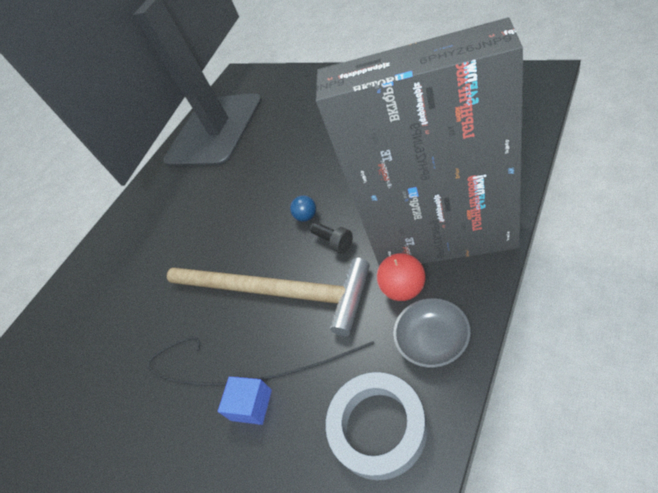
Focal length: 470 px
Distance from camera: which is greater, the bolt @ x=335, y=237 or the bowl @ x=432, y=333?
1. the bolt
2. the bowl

1

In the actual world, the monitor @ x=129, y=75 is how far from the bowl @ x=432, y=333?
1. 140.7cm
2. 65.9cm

2

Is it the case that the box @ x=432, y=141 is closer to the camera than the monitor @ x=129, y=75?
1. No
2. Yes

2

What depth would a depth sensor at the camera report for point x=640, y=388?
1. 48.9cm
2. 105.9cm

2

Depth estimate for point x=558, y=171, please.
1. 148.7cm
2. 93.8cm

1

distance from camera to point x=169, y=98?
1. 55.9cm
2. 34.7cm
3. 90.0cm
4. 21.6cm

3

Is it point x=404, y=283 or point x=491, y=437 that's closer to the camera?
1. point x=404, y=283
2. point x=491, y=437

1

